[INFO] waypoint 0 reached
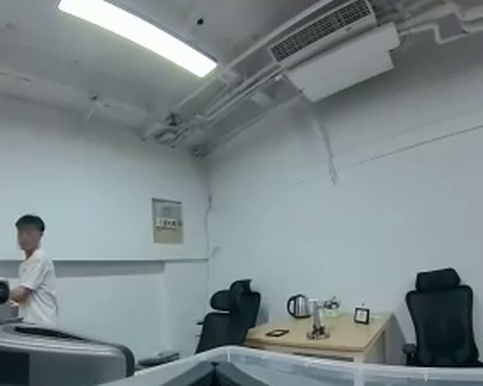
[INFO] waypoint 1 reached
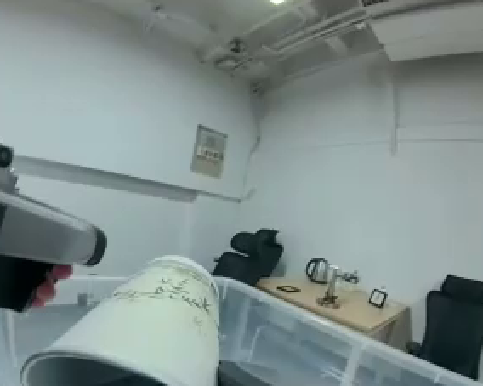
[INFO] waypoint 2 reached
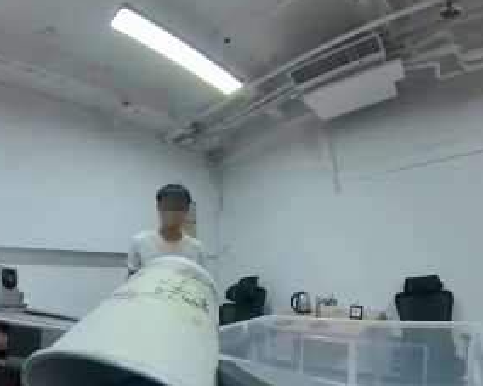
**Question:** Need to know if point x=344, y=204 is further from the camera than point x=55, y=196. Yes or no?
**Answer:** Yes

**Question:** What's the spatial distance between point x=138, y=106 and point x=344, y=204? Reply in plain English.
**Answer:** That's roughly 8.0 ft.

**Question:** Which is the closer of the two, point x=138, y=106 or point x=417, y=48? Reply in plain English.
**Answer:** Point x=417, y=48 sits closer.

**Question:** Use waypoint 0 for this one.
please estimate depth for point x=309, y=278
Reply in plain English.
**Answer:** 8.2 ft.

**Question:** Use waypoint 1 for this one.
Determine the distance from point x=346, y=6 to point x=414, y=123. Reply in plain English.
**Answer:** Estimated: 4.1 ft.

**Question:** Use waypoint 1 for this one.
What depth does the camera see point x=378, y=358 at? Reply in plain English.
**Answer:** About 0.9 ft.

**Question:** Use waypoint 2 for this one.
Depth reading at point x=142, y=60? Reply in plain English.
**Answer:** It's about 7.7 ft away.

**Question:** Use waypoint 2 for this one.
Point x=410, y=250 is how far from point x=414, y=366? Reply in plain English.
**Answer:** Somewhere around 7.0 ft.

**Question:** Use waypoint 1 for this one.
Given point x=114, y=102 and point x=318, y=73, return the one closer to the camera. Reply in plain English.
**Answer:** Point x=114, y=102, by the look of it.

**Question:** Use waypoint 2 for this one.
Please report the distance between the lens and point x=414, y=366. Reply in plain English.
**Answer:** Point x=414, y=366 sits about 1.6 ft away.

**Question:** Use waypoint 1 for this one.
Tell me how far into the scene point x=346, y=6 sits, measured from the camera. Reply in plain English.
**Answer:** That's 7.1 ft.

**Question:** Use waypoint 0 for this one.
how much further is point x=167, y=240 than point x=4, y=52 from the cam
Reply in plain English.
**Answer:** Point x=167, y=240 is farther by 4.3 ft.

